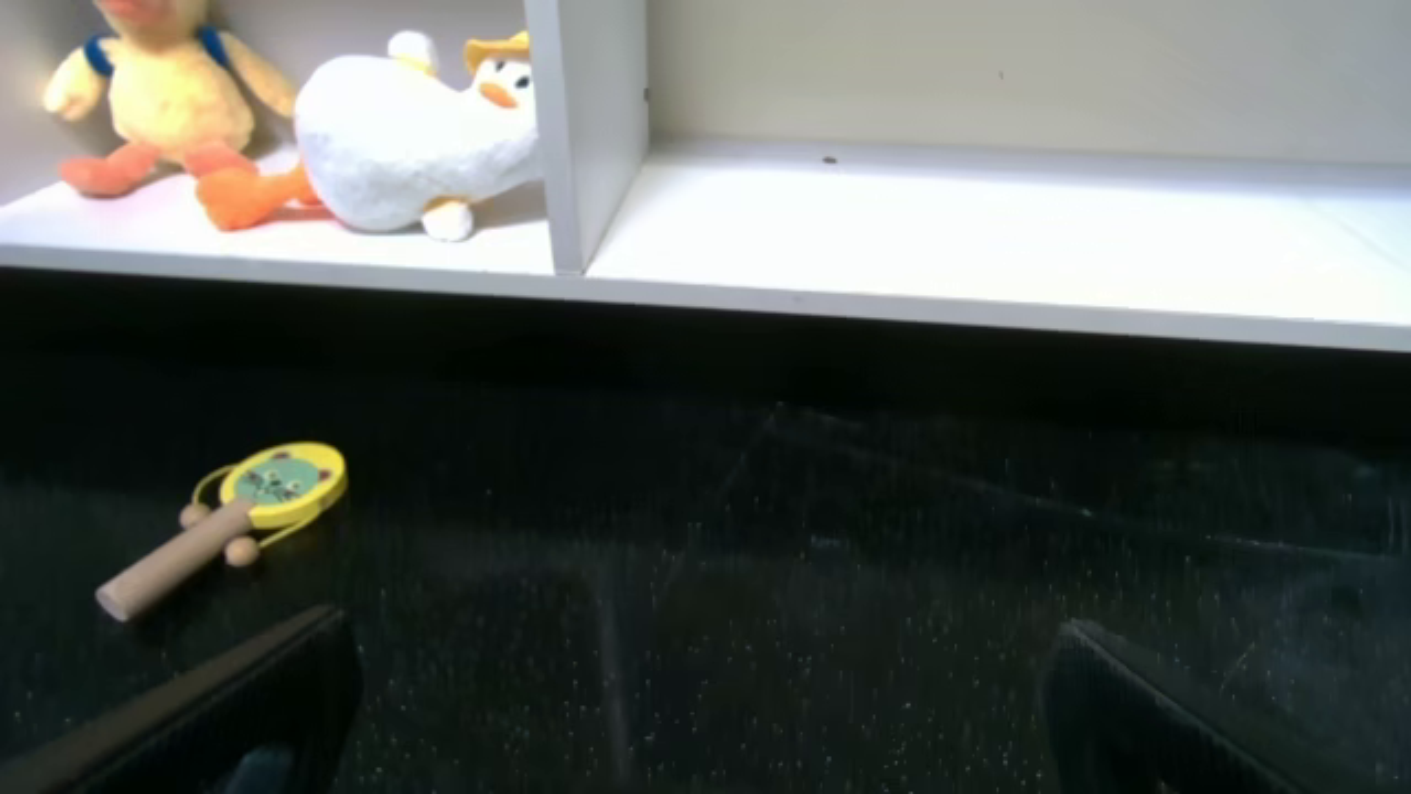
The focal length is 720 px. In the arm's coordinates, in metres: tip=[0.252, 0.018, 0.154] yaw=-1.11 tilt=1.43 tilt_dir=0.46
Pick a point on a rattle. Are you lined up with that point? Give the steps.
Rattle: pixel (232, 519)
Spot straight below the gripper: below the image
Error right in the image ≈ -0.199 m
Error up in the image ≈ 0.145 m
Image right, in the arm's axes = (cos(yaw), sin(yaw)) = (cos(-1.11), sin(-1.11)) = (0.445, -0.896)
Image up, in the arm's axes = (-sin(yaw), cos(yaw)) = (0.896, 0.445)
Move = error right × image right + error up × image up = -0.199 × (0.445, -0.896) + 0.145 × (0.896, 0.445) = (0.041, 0.243) m
Target = tip + move = (0.252, 0.018) + (0.041, 0.243) = (0.293, 0.261) m
Length of the move = √(0.041² + 0.243²) = 0.246 m
Lined up (within 0.02 m)? 0.246 ≥ 0.02, so no
